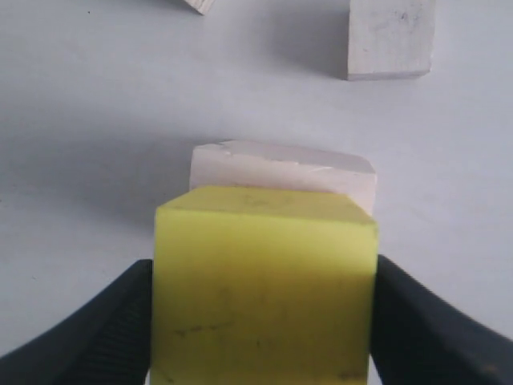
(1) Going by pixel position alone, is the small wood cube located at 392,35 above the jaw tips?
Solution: Yes.
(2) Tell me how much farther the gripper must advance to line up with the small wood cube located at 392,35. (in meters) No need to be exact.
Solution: ~0.10 m.
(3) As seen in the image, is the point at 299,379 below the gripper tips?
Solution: Yes.
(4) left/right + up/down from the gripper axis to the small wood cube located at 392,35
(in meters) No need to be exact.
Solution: 0.07 m to the right and 0.07 m up.
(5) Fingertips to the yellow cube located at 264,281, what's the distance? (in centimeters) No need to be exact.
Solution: ~2 cm.
